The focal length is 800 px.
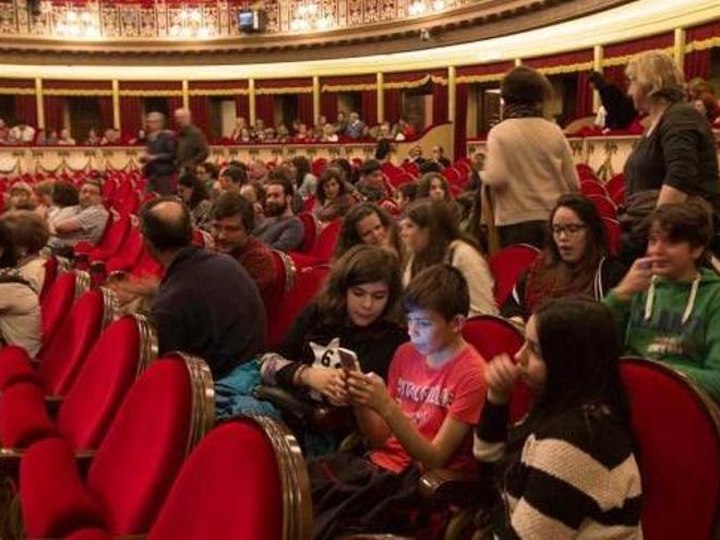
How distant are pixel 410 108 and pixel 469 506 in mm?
18479

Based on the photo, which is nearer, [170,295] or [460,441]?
[460,441]

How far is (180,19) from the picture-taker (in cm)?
2120

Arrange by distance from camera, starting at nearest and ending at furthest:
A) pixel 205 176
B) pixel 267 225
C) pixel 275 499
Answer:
pixel 275 499 → pixel 267 225 → pixel 205 176

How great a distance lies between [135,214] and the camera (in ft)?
22.7

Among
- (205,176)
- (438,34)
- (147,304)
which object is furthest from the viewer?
(438,34)

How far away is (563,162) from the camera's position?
3.53m

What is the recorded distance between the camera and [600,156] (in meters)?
9.18

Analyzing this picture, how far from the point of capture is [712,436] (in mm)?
1503

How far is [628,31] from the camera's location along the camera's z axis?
12.7 m

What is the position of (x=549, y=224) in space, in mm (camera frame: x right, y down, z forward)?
(658, -160, 2802)

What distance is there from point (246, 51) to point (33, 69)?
17.9 feet

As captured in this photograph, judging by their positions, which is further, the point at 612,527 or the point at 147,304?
the point at 147,304

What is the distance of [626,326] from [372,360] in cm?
71

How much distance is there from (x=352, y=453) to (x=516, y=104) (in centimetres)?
200

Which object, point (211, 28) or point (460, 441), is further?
point (211, 28)

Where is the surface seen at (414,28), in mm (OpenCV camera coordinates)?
(1174, -5264, 17462)

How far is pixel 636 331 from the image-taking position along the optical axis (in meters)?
2.22

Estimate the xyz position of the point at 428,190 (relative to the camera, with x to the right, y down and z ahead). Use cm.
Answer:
(41, -48, 486)

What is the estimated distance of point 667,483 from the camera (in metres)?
1.55

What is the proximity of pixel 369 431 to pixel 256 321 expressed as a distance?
0.87m

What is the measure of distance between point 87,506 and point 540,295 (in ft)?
5.38

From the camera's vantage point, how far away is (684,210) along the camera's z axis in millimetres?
2153
